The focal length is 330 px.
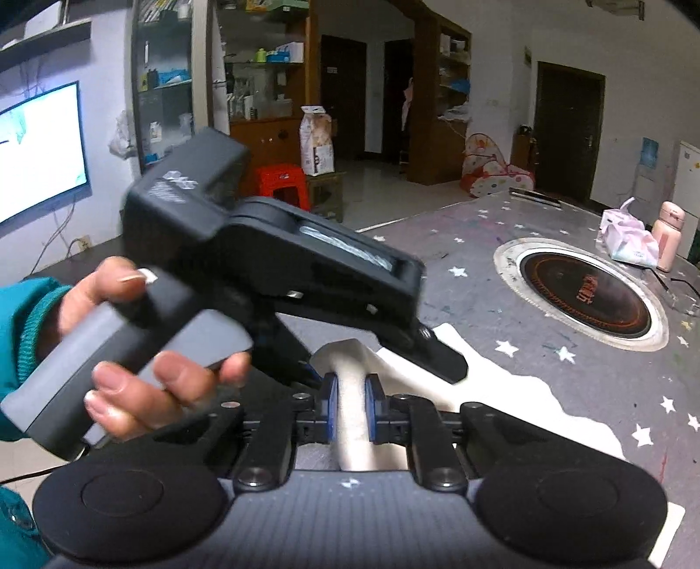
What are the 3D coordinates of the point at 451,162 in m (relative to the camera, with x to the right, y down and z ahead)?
(1.293, -1.787, 3.718)

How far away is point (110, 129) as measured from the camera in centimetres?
121.7

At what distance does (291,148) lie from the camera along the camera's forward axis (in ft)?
6.86

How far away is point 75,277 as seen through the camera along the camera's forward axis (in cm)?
118.3

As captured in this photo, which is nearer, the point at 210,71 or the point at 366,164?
the point at 210,71

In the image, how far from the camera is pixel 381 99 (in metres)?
4.23

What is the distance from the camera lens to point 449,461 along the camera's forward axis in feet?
0.20

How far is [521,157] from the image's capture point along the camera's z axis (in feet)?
11.70

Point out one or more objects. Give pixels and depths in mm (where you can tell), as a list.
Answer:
- red stool (280, 180): 1873 mm
- garment (503, 385)
- pink bottle (667, 232)
- tissue pack (630, 245)
- round built-in cooktop (582, 293): 383 mm

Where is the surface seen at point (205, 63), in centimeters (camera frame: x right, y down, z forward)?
(-70.8, -117.2, 115.4)

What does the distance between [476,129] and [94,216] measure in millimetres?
4215

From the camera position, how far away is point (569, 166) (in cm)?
348.2

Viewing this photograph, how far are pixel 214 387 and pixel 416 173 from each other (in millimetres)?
4036

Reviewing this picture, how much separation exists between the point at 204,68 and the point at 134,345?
1691 millimetres

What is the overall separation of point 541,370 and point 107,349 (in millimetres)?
321

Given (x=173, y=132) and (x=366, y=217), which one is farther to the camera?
(x=366, y=217)

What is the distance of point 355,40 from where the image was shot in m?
3.73
